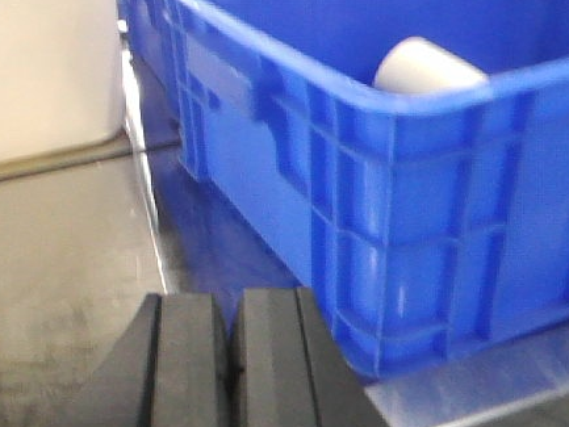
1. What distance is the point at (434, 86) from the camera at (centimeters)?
It's roughly 53.4 centimeters from the lens.
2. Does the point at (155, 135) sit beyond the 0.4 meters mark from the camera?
yes
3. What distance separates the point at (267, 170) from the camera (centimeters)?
40.1 centimeters or so.
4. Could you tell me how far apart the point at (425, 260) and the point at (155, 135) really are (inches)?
About 14.9 inches apart.
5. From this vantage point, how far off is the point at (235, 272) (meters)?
Close to 0.447 meters.
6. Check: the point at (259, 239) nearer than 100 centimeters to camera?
yes
